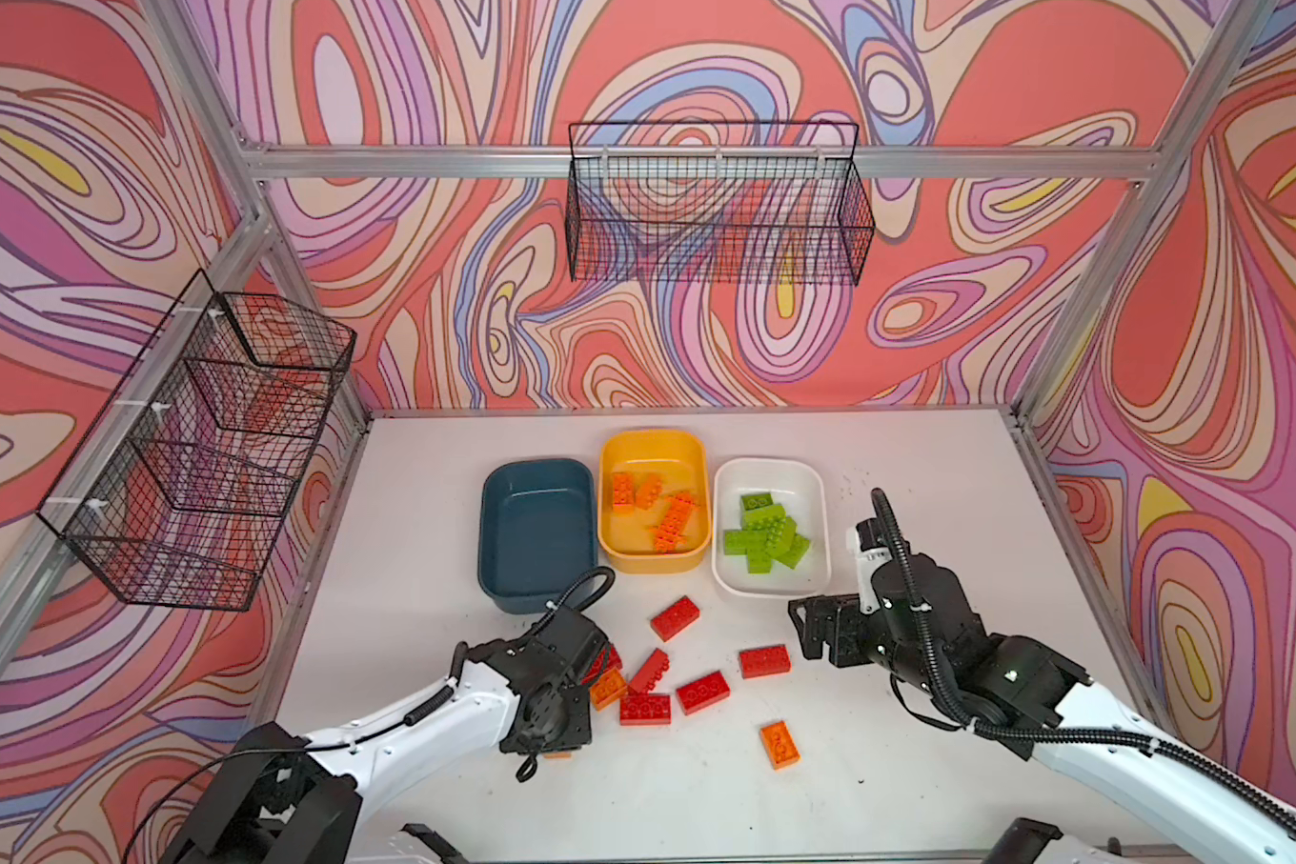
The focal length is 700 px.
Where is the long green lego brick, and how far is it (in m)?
(737, 543), 1.043 m
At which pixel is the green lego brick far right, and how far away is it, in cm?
(792, 555), 102.4 cm
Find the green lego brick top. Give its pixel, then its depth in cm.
(765, 522), 105.8 cm
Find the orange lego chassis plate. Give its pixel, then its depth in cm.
(673, 523), 106.1 cm
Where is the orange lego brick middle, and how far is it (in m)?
(780, 747), 0.858 m
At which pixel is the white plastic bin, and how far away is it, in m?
(771, 519), 1.058 m
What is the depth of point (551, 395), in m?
1.263
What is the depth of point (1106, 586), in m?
1.072
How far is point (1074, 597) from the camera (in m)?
1.014
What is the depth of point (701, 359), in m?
1.217
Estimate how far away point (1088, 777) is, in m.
0.508
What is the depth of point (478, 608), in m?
0.967
